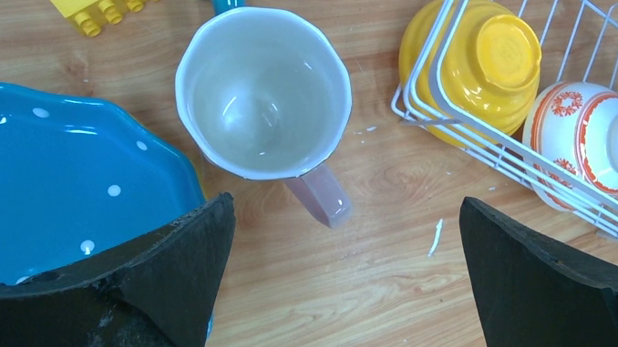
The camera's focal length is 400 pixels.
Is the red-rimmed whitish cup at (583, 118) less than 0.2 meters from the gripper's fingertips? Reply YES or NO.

NO

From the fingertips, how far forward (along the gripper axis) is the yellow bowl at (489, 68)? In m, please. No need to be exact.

About 0.14 meters.

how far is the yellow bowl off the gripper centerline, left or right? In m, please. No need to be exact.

0.10 meters right or so.

